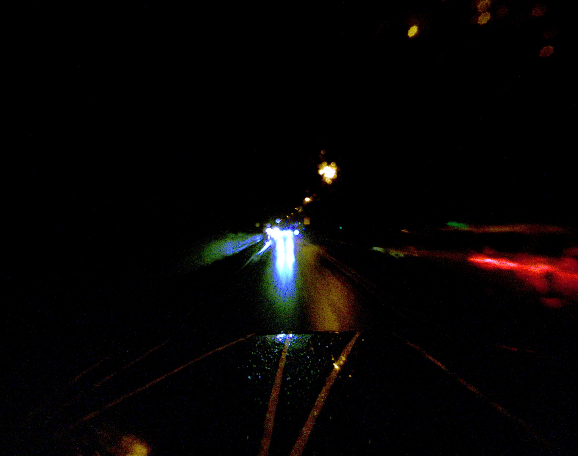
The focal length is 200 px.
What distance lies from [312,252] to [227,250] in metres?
5.77

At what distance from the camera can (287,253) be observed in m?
13.2

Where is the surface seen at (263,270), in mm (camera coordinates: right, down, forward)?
(-1070, 1611, 8108)

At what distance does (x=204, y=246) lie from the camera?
7.60 meters

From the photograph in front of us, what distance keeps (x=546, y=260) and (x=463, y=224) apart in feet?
24.2

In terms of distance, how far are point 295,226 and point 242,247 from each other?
1787 inches

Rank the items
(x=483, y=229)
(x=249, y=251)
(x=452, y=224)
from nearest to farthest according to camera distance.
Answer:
(x=483, y=229) → (x=452, y=224) → (x=249, y=251)

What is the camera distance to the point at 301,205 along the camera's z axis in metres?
28.1

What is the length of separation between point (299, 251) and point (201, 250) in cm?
779

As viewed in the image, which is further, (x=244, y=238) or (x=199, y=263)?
(x=244, y=238)

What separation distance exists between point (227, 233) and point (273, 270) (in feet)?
13.3

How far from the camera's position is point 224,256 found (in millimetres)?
9563

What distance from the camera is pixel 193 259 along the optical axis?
255 inches

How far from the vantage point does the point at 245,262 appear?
9.31 metres

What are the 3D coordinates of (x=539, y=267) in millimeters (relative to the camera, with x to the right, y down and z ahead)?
(2950, 435, 2397)

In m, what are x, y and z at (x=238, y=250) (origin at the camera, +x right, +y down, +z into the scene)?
(-3.11, 1.21, 12.13)

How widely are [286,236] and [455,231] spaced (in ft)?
83.0

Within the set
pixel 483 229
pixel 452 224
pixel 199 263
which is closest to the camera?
pixel 199 263

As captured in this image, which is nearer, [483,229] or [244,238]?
[483,229]

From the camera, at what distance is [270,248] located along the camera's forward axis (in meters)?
17.0

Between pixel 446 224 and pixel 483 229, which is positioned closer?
pixel 483 229

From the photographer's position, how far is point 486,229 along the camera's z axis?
7.44m

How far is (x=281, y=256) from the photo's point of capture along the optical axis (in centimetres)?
1189
